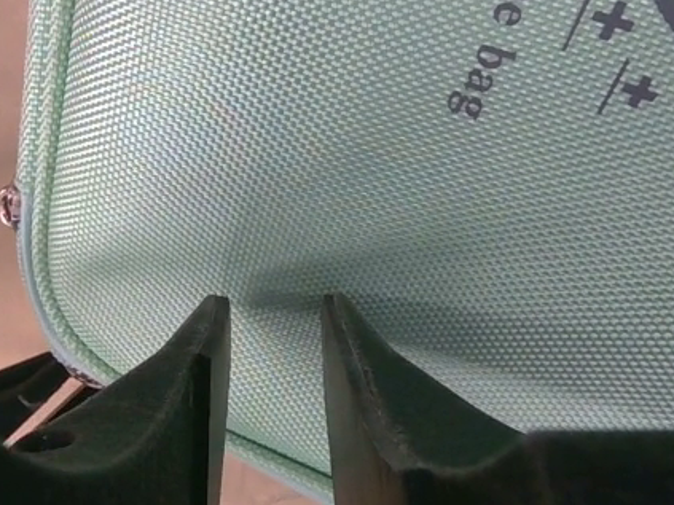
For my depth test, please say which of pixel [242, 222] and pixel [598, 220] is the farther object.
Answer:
pixel [242, 222]
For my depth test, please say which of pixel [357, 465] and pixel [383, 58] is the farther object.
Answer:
pixel [383, 58]
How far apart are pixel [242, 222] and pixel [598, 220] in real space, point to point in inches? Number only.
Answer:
2.6
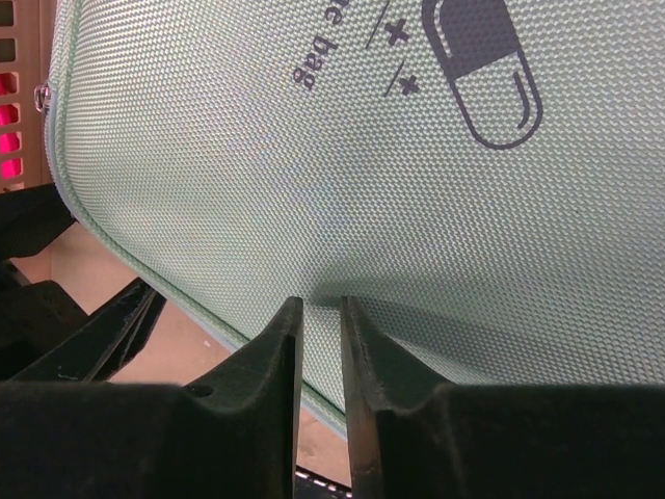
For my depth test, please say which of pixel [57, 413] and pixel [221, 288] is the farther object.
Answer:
pixel [221, 288]
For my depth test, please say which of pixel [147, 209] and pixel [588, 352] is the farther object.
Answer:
pixel [147, 209]
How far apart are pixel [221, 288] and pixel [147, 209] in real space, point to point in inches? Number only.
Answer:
1.5
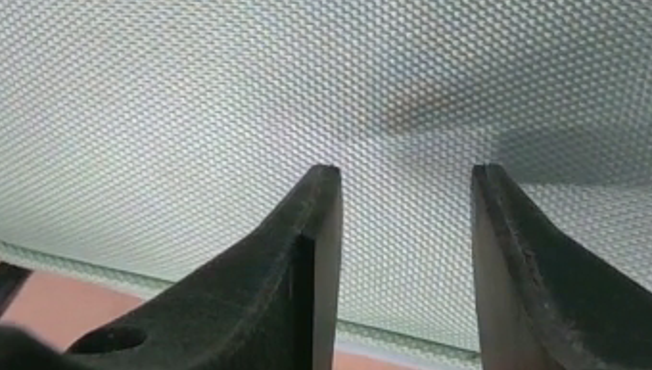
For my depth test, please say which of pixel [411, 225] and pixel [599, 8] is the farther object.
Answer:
pixel [411, 225]
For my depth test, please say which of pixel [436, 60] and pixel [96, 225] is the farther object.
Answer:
pixel [96, 225]
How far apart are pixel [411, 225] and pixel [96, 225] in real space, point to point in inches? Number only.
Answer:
3.2
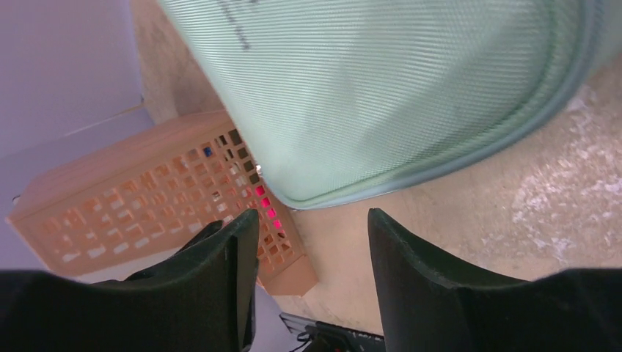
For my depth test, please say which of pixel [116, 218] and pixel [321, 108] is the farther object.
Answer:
pixel [116, 218]
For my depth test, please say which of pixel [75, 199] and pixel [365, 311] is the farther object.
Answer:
pixel [365, 311]
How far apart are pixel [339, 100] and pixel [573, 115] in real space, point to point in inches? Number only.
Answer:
4.8
